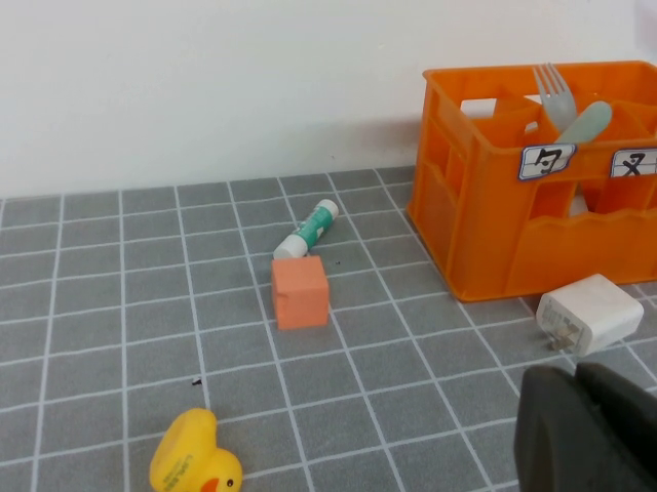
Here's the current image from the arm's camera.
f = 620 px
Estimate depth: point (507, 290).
Around 0.480 metres
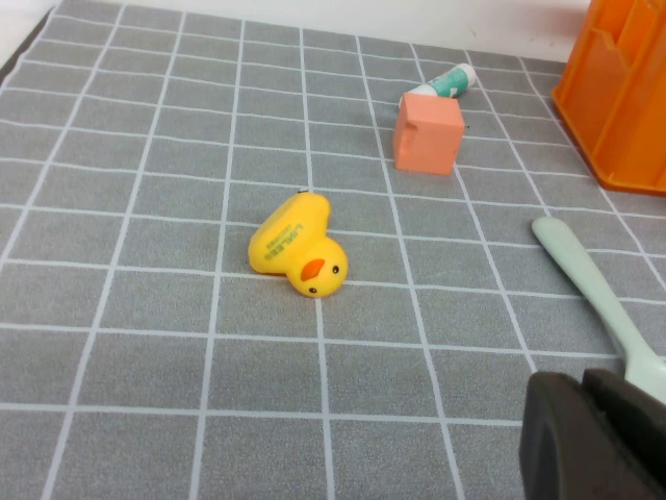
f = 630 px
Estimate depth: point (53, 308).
Around 0.279 metres
